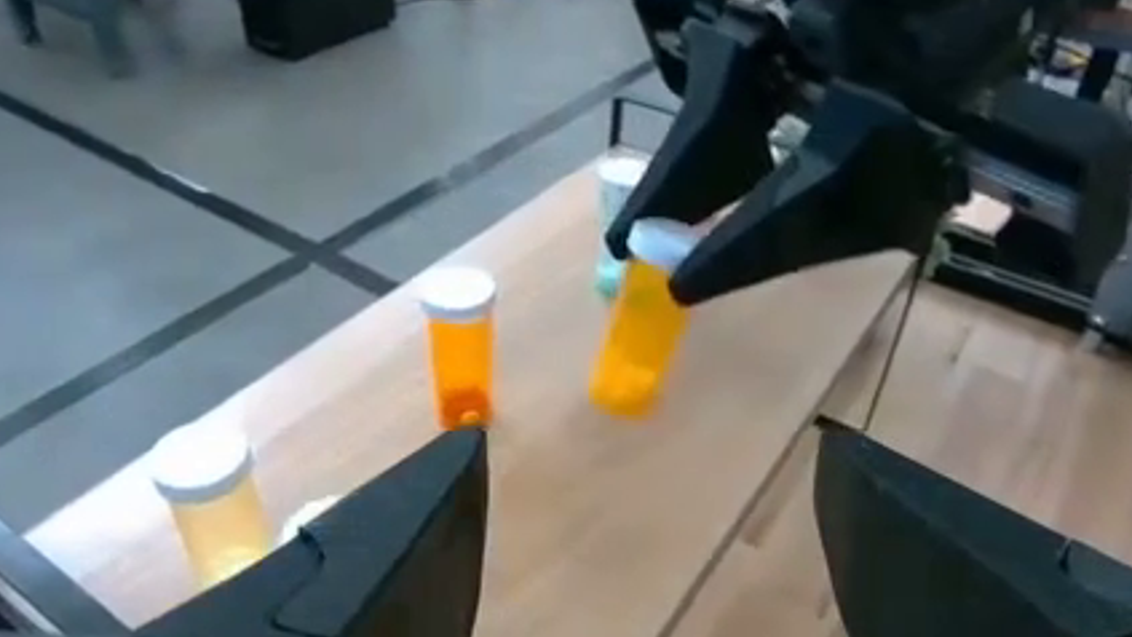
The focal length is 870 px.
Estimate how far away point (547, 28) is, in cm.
350.8
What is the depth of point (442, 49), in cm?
331.1
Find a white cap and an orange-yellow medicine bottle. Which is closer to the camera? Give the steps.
White cap: at (456, 287), depth ≈ 31.0 cm
Orange-yellow medicine bottle: at (646, 327), depth ≈ 27.5 cm
Comparison: 27.5 < 31.0
Closer: orange-yellow medicine bottle
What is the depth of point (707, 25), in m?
0.308
